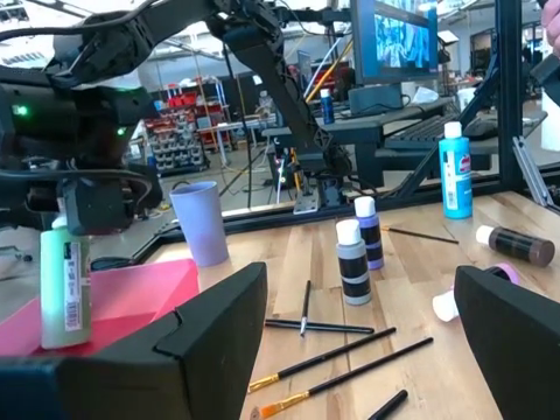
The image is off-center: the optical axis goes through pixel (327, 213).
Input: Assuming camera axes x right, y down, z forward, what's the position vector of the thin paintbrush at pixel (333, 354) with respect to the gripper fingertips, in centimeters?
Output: (-0.5, 11.7, 25.6)
